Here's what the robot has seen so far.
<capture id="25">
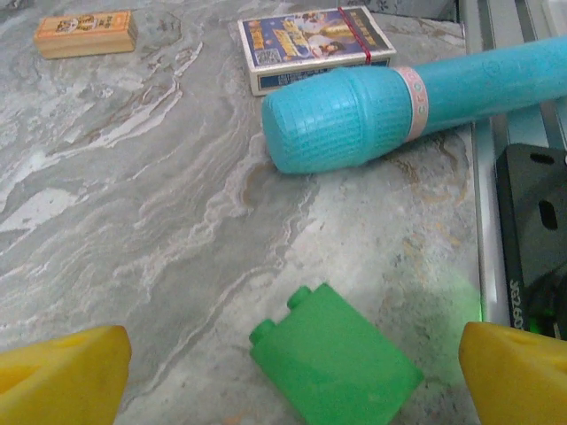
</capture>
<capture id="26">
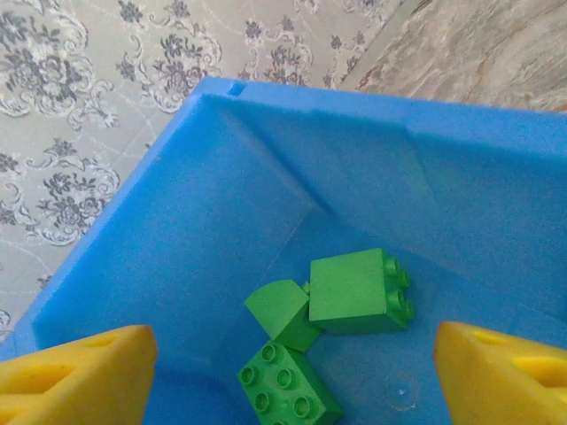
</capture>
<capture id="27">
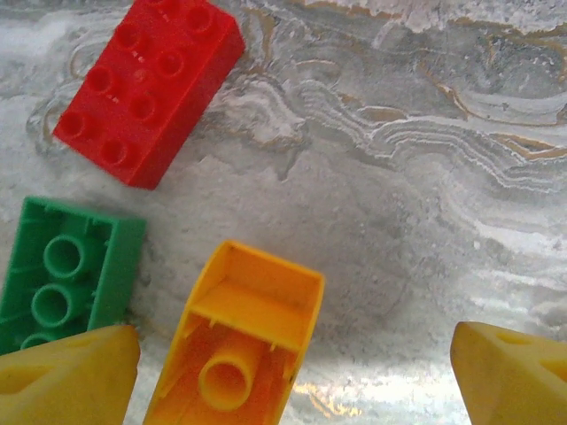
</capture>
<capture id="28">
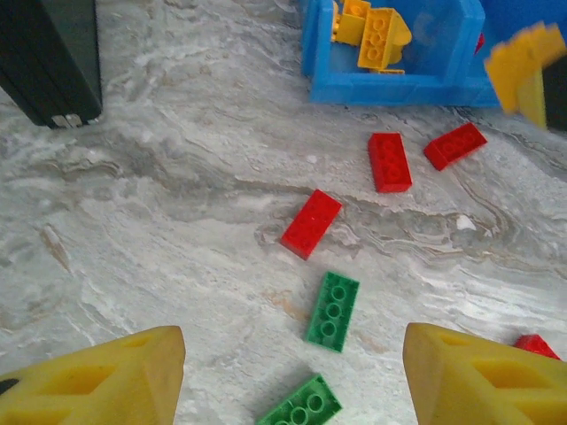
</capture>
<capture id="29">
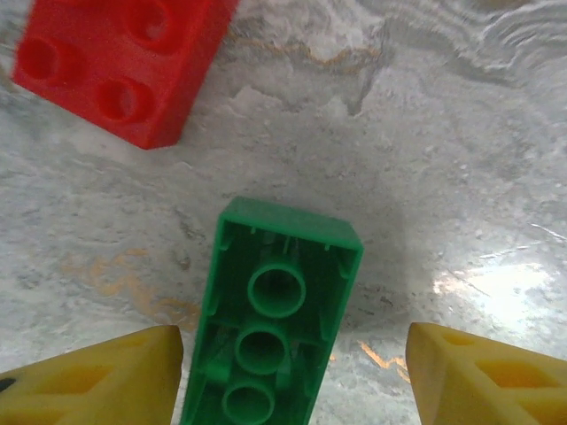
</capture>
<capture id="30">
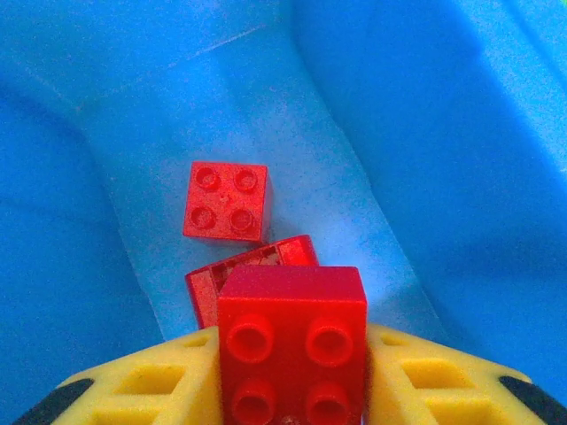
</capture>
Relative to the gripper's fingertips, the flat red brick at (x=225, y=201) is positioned 2.7 cm left, 1.5 cm up and 6.1 cm forward.
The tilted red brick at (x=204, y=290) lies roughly 6.6 cm from the fingertips.
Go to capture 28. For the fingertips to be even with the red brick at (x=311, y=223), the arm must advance 22.6 cm.
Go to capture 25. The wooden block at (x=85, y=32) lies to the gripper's left.
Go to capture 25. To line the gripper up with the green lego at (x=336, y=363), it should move 1.2 cm right and 0.9 cm down.
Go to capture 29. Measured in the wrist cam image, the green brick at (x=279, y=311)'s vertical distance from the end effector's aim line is 1.7 cm up.
